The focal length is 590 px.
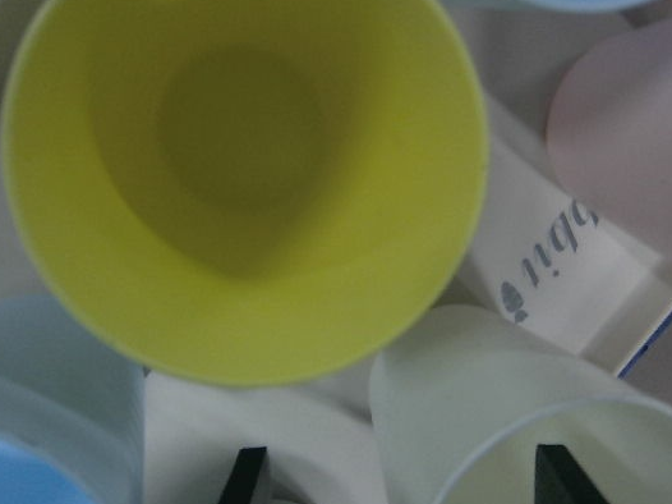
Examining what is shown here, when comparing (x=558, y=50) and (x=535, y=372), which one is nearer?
(x=535, y=372)

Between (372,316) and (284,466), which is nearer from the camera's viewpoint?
(372,316)

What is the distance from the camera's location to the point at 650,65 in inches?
5.52

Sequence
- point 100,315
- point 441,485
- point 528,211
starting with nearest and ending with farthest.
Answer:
1. point 100,315
2. point 441,485
3. point 528,211

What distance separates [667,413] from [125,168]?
13.6cm

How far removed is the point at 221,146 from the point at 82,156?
0.058 meters

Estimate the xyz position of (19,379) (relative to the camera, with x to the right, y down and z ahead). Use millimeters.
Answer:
(-60, 24, 113)

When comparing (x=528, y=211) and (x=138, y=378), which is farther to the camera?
(x=528, y=211)

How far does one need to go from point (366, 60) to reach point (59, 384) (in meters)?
0.091

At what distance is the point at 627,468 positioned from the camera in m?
0.160

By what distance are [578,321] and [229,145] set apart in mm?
138

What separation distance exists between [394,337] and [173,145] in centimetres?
9.4

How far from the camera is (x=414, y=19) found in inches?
3.87

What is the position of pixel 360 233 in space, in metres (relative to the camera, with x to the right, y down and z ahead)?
(0.006, -0.004, 0.138)

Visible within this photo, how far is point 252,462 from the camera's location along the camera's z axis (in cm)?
14.3

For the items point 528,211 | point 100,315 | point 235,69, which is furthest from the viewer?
point 528,211

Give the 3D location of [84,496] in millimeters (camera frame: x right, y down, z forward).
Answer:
(-71, 70, 170)

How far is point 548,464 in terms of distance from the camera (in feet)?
0.455

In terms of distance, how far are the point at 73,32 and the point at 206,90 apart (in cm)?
7.5

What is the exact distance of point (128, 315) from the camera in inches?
4.24

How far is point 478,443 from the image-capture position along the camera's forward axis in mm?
123

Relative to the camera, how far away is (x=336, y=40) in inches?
5.04

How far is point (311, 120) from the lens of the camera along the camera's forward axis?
0.172m
